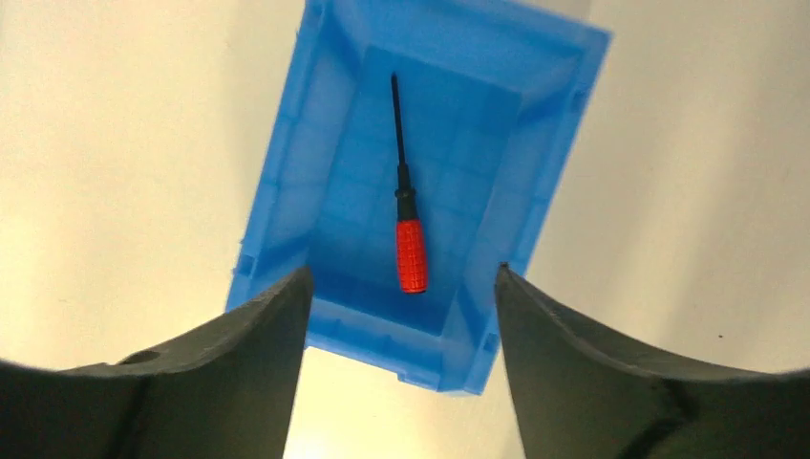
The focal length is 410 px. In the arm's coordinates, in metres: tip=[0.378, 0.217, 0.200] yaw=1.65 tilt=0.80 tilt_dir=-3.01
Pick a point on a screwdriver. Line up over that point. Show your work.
Screwdriver: pixel (412, 255)
Spot straight below the gripper: (417, 230)
Gap right in the image: about -0.004 m
Gap up in the image: about -0.019 m
Image right, in the arm's axes = (cos(yaw), sin(yaw)) = (cos(1.65), sin(1.65)) = (-0.079, 0.997)
Image up, in the arm's axes = (-sin(yaw), cos(yaw)) = (-0.997, -0.079)
Move = gap right * image right + gap up * image up = -0.004 * (-0.079, 0.997) + (-0.019) * (-0.997, -0.079) = (0.019, -0.002) m
Target = tip + move = (0.378, 0.217) + (0.019, -0.002) = (0.397, 0.215) m
Length of the move = sqrt(0.019^2 + (-0.002)^2) = 0.019 m
Lined up before the move (within 0.02 m)? 0.019 < 0.02, so yes
